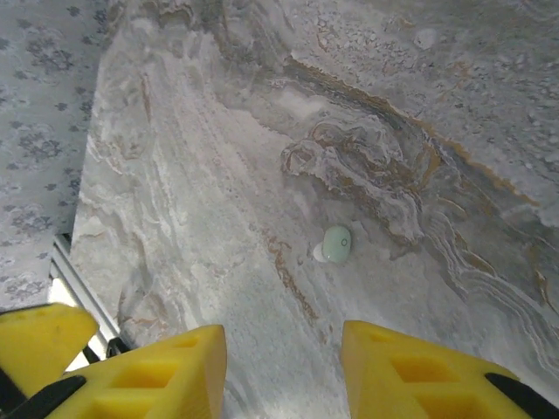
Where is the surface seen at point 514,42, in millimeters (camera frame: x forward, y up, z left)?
(149, 74, -103)

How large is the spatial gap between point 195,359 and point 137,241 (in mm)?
320

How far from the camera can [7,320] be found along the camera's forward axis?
19.3 centimetres

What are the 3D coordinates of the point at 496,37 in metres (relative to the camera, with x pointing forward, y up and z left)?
(0.153, 0.078, -0.098)

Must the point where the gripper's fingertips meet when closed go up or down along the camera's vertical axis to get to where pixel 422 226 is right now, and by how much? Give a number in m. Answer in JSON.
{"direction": "up", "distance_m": 0.027}

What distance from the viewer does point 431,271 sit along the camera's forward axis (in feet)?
0.580

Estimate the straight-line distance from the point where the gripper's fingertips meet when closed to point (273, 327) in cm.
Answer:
16.2

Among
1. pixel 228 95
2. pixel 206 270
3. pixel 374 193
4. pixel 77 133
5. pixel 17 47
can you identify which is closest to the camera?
pixel 374 193

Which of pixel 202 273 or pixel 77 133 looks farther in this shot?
pixel 77 133

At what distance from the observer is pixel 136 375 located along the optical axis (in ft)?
0.232

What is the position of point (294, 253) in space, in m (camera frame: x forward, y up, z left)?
(0.232, -0.030, -0.010)

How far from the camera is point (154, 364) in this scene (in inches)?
2.80

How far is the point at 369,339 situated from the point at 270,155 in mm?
178

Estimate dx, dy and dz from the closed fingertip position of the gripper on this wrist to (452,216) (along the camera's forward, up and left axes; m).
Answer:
(0.076, 0.032, -0.085)

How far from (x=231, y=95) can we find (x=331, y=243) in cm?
13.8

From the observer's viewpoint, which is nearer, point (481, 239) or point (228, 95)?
point (481, 239)

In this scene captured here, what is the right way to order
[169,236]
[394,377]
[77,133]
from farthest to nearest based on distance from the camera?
[77,133]
[169,236]
[394,377]

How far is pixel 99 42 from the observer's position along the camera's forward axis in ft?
1.422

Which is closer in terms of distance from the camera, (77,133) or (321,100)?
(321,100)

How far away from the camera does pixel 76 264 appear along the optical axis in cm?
46.7

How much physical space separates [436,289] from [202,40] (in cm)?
25.4

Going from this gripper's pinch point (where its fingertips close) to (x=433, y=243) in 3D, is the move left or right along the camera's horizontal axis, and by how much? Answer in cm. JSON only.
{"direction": "right", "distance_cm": 7.8}

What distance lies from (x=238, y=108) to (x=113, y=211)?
223 millimetres

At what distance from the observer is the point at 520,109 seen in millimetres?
149

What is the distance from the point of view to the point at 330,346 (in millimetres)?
218

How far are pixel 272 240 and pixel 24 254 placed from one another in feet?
1.468

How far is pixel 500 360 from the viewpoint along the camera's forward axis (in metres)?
0.159
